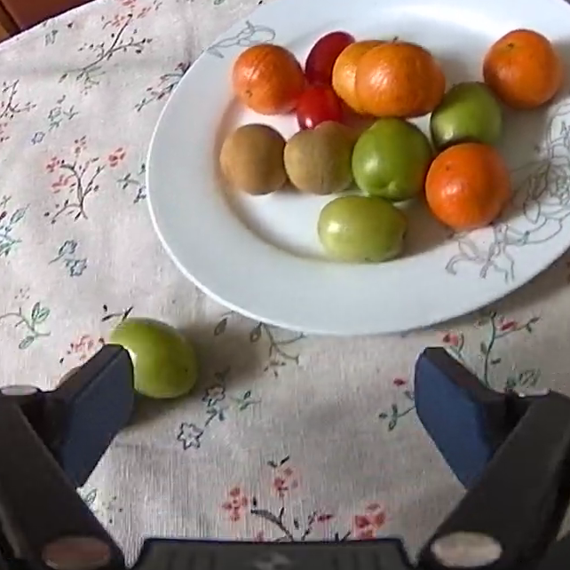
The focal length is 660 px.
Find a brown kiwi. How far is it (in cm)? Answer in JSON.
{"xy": [252, 154], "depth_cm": 25.6}
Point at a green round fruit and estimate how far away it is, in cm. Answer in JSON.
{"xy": [360, 229], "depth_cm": 22.4}
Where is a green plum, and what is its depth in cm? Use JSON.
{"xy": [469, 114], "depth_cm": 23.0}
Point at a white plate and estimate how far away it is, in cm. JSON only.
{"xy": [252, 253], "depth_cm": 24.8}
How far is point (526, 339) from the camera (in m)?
0.20
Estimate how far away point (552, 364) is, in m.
0.19
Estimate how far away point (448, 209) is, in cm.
21.8
